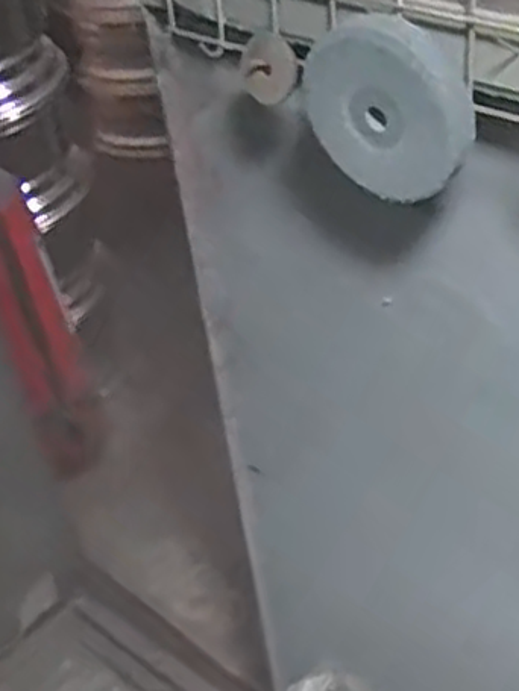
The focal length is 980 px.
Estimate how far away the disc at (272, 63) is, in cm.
71.3
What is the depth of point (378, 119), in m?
0.636
